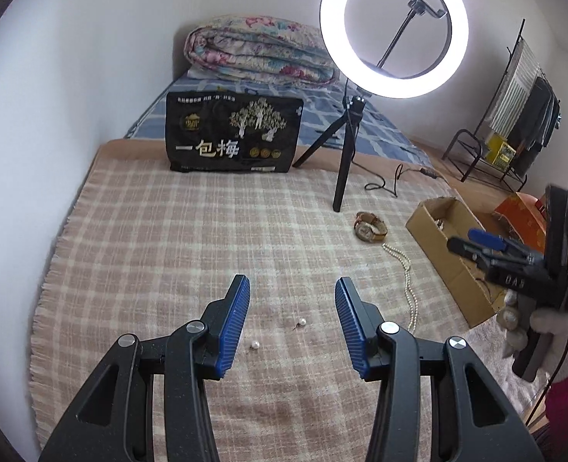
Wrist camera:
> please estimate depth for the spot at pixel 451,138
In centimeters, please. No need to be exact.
Roughly 182 cm
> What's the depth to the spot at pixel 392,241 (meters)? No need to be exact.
Roughly 0.40 m
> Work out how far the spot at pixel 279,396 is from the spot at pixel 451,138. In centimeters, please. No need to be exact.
Roughly 257 cm
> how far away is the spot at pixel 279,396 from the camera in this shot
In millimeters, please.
Roughly 206 mm
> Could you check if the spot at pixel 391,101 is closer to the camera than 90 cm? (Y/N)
N
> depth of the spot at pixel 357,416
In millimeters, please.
Roughly 200 mm
